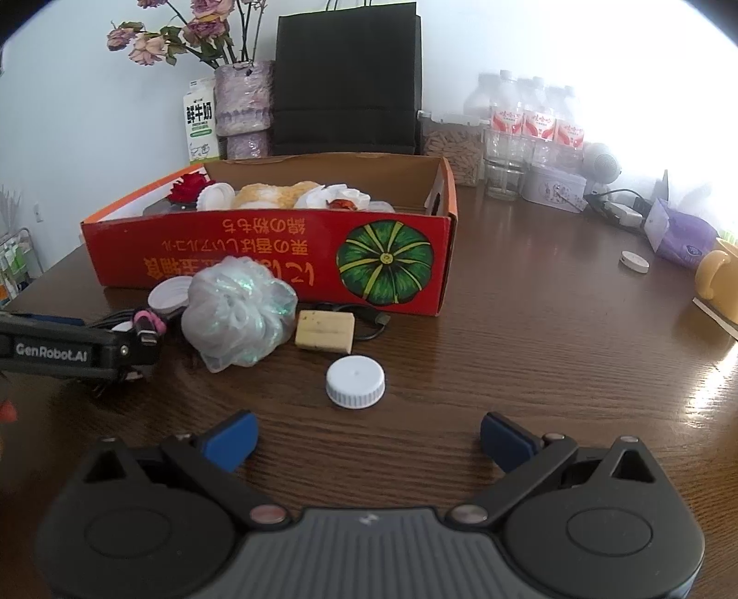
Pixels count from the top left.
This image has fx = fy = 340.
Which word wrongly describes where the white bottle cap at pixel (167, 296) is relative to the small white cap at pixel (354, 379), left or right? Right.
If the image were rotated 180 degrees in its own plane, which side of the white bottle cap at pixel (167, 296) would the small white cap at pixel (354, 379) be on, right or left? Left.
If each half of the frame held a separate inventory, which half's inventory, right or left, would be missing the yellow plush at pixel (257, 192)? Right.
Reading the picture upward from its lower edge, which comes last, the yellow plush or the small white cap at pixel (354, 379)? The yellow plush.
